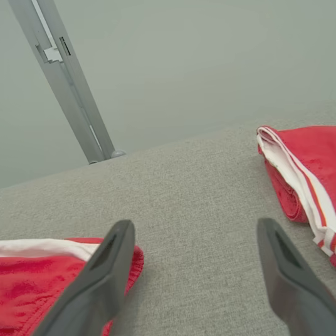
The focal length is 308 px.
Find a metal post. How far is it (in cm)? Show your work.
Location: (59, 66)
Opposite edges: (44, 74), (77, 59)
Size in the image = √((77 − 44)² + (74 − 59)²) = 36 px
Real size ≈ 7.1 cm
Distance = focal length × real size / size in the image = 308 × 7.1 / 36 = 60.7 cm
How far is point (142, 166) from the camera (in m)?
0.378
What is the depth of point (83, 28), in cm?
56.1
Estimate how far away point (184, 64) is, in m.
0.617
